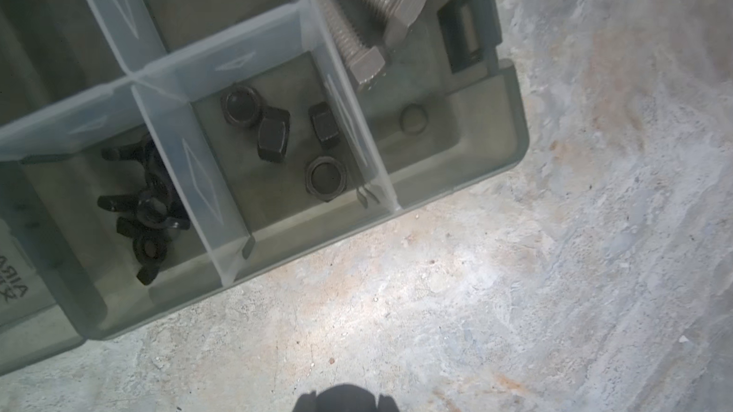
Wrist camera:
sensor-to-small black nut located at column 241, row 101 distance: 14.7 cm
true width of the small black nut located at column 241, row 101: 1.9 cm
